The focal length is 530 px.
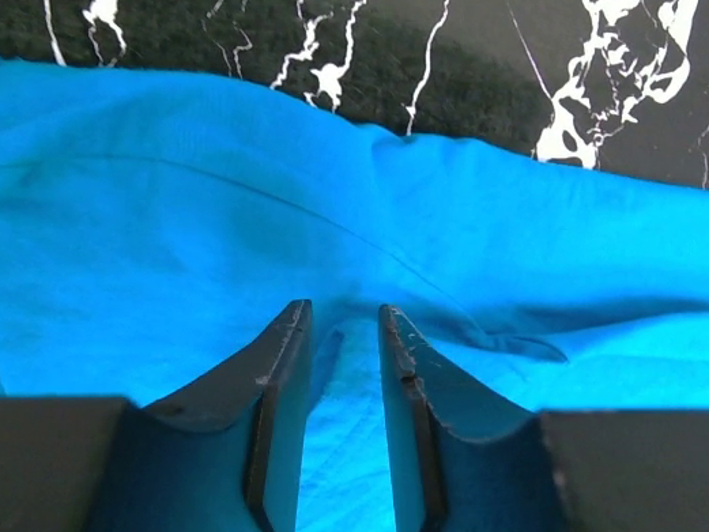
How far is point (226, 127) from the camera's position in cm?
14.0

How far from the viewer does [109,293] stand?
0.461ft

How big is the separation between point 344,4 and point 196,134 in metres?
0.061

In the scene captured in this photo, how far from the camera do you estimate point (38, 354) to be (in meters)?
0.137

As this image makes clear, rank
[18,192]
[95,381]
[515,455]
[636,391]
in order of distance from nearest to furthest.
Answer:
[515,455] < [18,192] < [95,381] < [636,391]

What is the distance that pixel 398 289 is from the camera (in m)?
0.169

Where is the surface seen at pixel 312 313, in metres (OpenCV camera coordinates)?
(-0.013, 0.014, 0.163)

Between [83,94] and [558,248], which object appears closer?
[83,94]

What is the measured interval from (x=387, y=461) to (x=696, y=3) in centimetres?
20.3

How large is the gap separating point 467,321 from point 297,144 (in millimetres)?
83

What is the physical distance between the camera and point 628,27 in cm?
18.8

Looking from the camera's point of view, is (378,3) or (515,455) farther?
(378,3)

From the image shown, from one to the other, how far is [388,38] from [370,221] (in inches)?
2.27

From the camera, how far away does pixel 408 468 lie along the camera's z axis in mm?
85

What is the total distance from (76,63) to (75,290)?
2.39 inches

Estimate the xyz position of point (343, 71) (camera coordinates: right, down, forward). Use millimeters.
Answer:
(-3, -60, 161)

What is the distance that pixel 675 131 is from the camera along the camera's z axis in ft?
0.682

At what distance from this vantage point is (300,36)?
0.154 m

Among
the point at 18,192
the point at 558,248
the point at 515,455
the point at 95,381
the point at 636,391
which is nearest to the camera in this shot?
the point at 515,455

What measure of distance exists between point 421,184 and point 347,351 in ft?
0.187

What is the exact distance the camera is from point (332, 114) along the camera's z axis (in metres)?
0.149

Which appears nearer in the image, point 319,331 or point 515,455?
point 515,455

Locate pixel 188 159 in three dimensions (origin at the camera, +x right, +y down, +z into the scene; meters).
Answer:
(-0.044, -0.028, 0.139)
